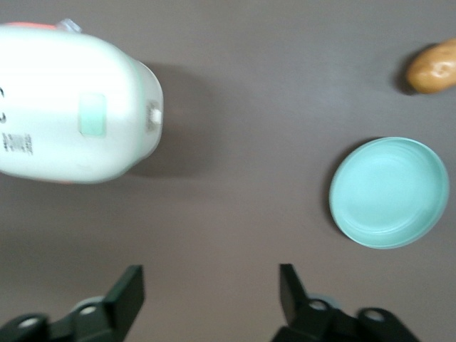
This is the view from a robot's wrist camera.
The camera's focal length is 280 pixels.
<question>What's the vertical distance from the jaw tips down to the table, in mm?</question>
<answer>332 mm</answer>
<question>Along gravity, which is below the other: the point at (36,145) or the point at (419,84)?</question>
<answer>the point at (419,84)</answer>
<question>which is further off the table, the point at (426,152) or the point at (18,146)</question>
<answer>the point at (18,146)</answer>
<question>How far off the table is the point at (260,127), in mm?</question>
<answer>0 mm</answer>
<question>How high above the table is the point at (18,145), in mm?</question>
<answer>187 mm</answer>
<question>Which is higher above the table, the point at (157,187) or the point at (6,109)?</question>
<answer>the point at (6,109)</answer>
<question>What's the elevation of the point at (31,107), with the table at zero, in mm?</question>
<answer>188 mm</answer>
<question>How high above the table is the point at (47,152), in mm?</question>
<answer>185 mm</answer>
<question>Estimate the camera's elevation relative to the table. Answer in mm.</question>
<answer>472 mm</answer>
